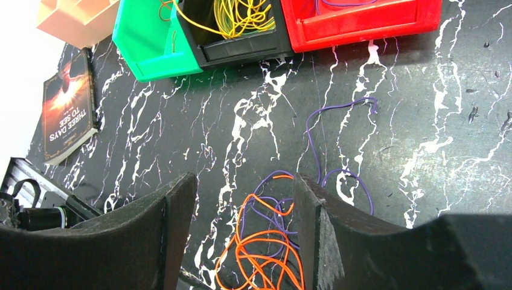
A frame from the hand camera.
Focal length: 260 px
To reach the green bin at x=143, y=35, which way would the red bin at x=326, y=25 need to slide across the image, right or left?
left
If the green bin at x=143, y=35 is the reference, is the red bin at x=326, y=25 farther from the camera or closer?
closer
